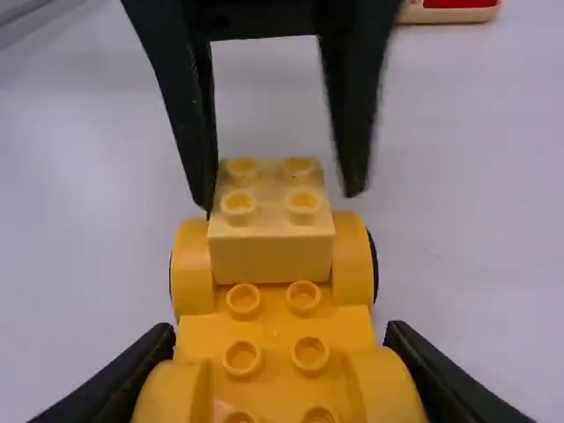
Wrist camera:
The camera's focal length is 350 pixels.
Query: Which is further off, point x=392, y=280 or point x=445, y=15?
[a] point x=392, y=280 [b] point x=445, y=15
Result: [b] point x=445, y=15
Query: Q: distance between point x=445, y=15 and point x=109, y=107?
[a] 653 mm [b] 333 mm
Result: [b] 333 mm
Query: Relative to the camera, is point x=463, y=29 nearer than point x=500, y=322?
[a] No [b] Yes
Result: [a] No
